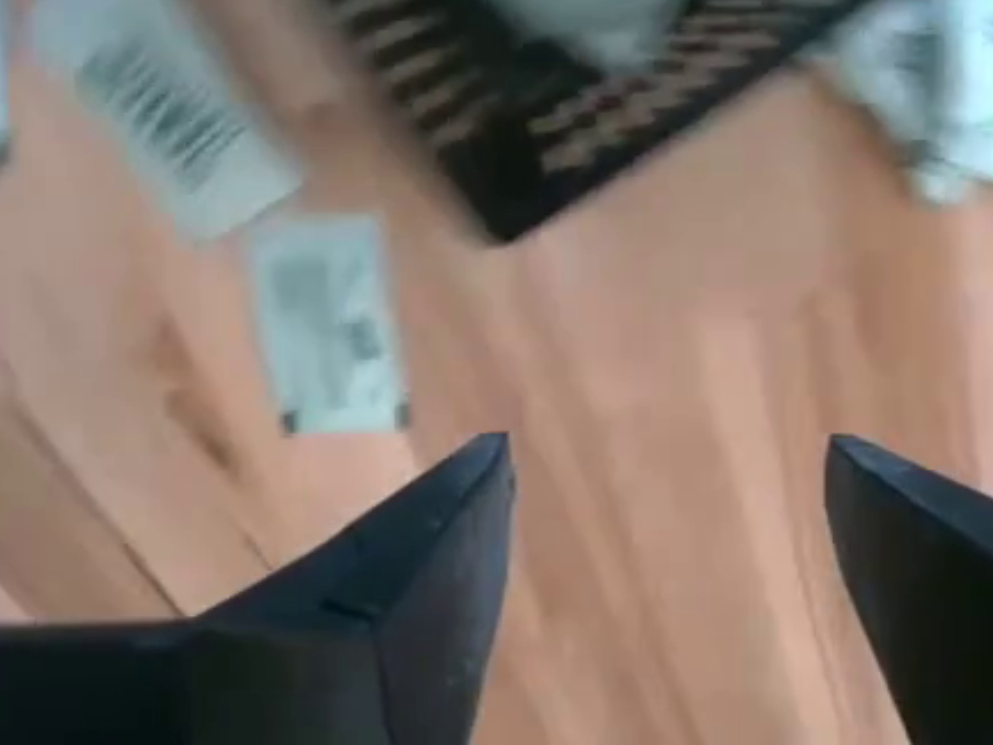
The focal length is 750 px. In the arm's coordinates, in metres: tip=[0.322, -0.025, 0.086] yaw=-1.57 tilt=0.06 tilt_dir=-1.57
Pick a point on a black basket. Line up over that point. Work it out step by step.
Black basket: pixel (450, 60)
Going straight down, the gripper lands at: (624, 274)
Offset right in the picture ≈ -0.040 m
Offset up in the picture ≈ 0.054 m
Picture right, in the arm's axes = (cos(yaw), sin(yaw)) = (cos(-1.57), sin(-1.57)) = (0.001, -1.000)
Picture up, in the arm's axes = (-sin(yaw), cos(yaw)) = (1.000, 0.001)
Move = offset right · picture right + offset up · picture up = -0.040 · (0.001, -1.000) + 0.054 · (1.000, 0.001) = (0.054, 0.040) m
Target = tip + move = (0.322, -0.025) + (0.054, 0.040) = (0.376, 0.015) m
Distance to move = √(0.054² + 0.040²) = 0.067 m
Lined up already (within 0.02 m)? 0.067 ≥ 0.02, so no
